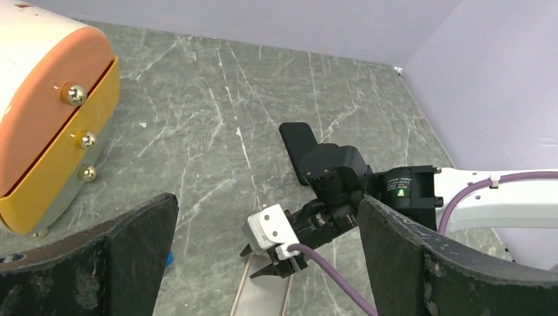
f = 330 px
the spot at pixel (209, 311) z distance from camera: 452 mm.
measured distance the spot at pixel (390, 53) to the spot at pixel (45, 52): 959 mm.
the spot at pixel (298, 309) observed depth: 503 mm.
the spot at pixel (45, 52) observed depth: 283 mm.
